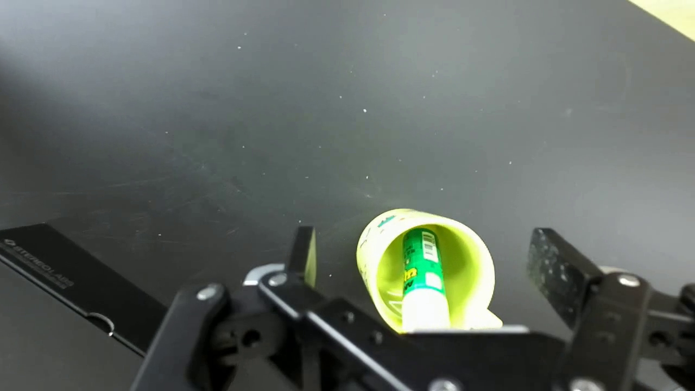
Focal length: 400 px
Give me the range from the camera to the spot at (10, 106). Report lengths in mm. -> 325 millimetres.
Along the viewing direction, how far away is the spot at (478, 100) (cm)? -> 36 centimetres.
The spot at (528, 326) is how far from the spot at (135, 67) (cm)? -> 42 centimetres.
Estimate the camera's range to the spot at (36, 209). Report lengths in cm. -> 33 centimetres.
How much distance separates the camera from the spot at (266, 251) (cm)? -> 35 centimetres.
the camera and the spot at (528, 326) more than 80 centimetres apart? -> No.
